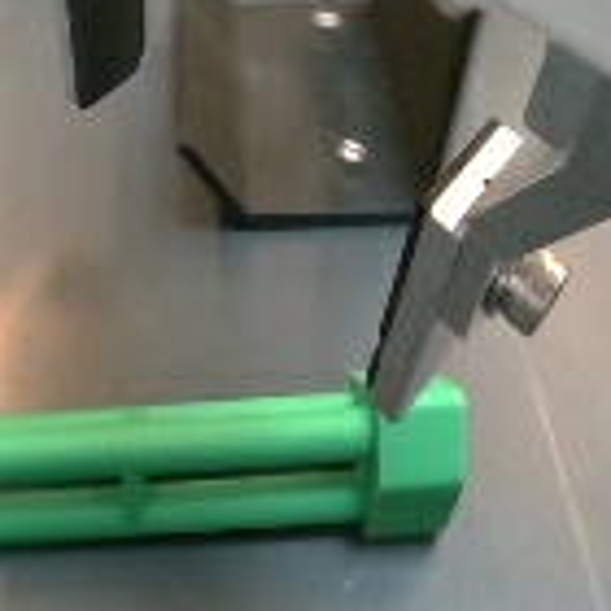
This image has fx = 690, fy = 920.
Q1. Compute the depth of the spot at pixel (508,442) in camera coordinates.
A1. 24.9 centimeters

Q2. depth from camera for the spot at pixel (50,495)
A2. 20.2 centimeters

Q3. How far into the scene is the spot at pixel (172,377), counting from the camera?
A3. 24.6 centimeters

Q4. Which has the lower depth value, the spot at pixel (37,98) or the spot at pixel (416,451)?
A4. the spot at pixel (416,451)

Q5. Estimate how far from the lens the spot at pixel (582,316) is.
A5. 28.3 centimeters

